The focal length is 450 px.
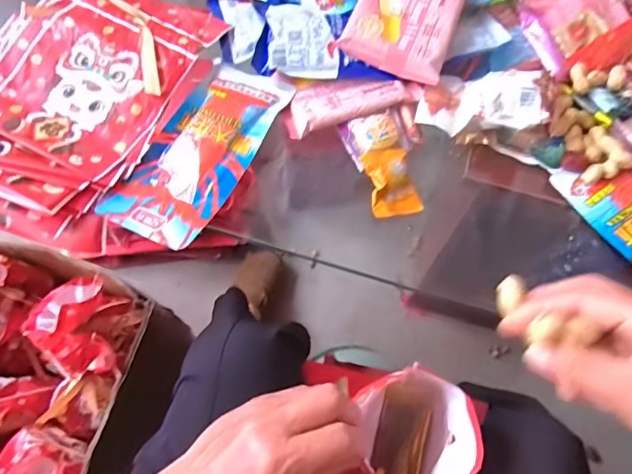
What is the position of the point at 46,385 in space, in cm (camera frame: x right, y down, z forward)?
(-35.5, 19.5, 61.1)

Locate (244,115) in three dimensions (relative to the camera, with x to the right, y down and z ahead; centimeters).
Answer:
(-6.8, -11.5, 42.9)

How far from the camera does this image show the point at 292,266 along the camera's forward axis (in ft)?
2.888

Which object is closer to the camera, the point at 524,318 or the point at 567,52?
the point at 524,318

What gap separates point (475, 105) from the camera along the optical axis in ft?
1.348

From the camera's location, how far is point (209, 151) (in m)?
0.416

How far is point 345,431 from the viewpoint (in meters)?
0.287

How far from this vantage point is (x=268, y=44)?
44.6 cm

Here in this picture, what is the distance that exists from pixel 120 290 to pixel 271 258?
13.09 inches

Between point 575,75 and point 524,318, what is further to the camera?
point 575,75

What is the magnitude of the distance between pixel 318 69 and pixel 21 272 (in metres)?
0.463

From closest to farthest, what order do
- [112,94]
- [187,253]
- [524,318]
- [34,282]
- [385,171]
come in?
[524,318]
[385,171]
[112,94]
[34,282]
[187,253]

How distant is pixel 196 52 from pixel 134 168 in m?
0.132

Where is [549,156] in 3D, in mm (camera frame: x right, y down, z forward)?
(229, -79, 431)

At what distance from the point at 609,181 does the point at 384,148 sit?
8.19 inches

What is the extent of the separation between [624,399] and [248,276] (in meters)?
0.694

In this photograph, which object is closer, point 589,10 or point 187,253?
point 589,10

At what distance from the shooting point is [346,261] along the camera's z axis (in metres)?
0.900

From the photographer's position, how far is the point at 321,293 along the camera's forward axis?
0.888 meters

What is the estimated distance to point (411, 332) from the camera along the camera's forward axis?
33.29 inches

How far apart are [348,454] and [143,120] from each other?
34.5 centimetres

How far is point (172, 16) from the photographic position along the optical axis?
473 millimetres

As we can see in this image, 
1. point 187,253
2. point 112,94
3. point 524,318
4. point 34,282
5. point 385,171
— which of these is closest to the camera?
point 524,318
